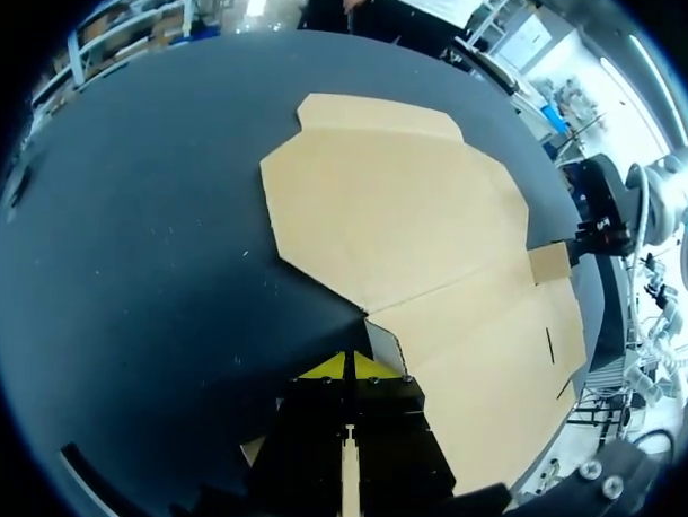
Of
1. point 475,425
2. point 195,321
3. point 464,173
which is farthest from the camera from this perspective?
point 464,173

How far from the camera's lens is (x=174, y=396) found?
0.082 m

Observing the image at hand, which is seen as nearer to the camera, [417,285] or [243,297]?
[243,297]

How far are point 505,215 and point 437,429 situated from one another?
0.209m

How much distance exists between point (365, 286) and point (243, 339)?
0.235 ft

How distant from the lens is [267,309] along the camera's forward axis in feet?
0.370

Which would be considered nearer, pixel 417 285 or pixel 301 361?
pixel 301 361

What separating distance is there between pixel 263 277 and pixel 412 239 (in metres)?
0.096

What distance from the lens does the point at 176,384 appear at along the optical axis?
85mm

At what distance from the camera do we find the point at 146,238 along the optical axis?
0.338 ft

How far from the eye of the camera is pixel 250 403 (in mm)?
94

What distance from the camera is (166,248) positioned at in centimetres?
10.6

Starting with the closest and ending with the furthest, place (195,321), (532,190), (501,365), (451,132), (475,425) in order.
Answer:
(195,321) → (475,425) → (501,365) → (451,132) → (532,190)

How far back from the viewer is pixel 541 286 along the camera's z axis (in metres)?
0.193

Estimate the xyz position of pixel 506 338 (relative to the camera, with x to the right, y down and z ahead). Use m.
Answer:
(0.133, 0.063, 0.153)

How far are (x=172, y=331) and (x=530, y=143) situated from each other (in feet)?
2.120

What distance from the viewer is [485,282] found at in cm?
16.2

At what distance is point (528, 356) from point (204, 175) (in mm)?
295

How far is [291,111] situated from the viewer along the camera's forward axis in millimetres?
165

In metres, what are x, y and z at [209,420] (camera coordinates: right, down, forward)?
(-0.068, 0.079, 0.083)

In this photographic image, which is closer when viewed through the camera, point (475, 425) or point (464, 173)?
point (475, 425)

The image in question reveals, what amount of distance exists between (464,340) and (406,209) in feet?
0.326

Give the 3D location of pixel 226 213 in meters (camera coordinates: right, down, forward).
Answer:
(-0.067, -0.026, 0.123)
